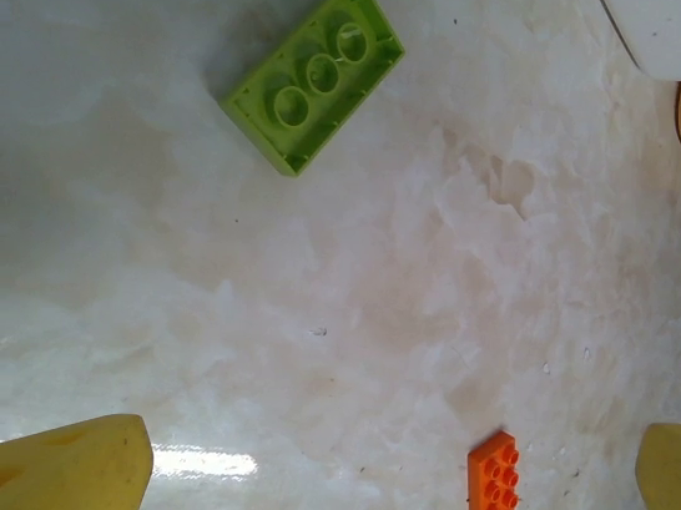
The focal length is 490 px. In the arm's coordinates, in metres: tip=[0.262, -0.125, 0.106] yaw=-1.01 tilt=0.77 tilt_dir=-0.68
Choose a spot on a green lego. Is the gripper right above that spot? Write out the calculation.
Green lego: pixel (311, 71)
Spot straight below the gripper: (204, 321)
Error right in the picture ~ 0.037 m
Error up in the picture ~ 0.080 m
Picture right, in the arm's axes = (cos(yaw), sin(yaw)) = (cos(-1.01), sin(-1.01)) = (0.532, -0.847)
Picture up, in the arm's axes = (-sin(yaw), cos(yaw)) = (0.847, 0.532)
Move = error right * picture right + error up * picture up = 0.037 * (0.532, -0.847) + 0.080 * (0.847, 0.532) = (0.087, 0.011) m
New position = tip + move = (0.262, -0.125) + (0.087, 0.011) = (0.349, -0.114) m
Length of the move = sqrt(0.087**2 + 0.011**2) = 0.088 m
Lined up (within 0.02 m)? 0.088 >= 0.02, so no
